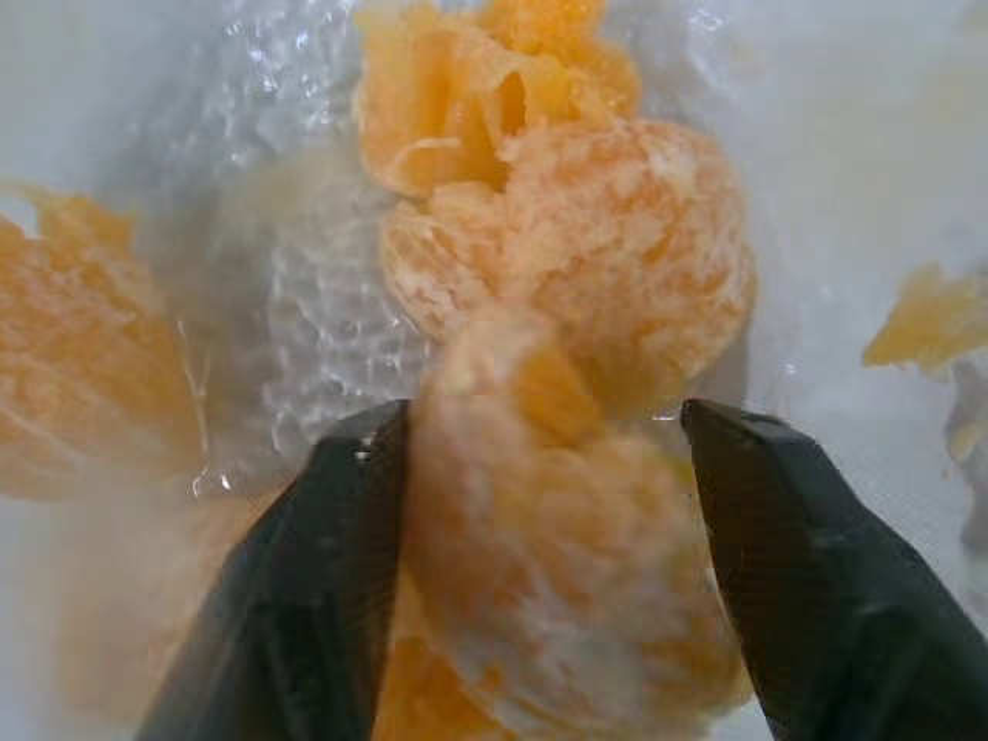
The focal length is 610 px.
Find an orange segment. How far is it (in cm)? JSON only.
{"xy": [558, 548], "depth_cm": 7.6}
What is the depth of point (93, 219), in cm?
10.2
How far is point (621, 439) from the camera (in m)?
0.091
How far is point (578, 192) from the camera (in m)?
0.094
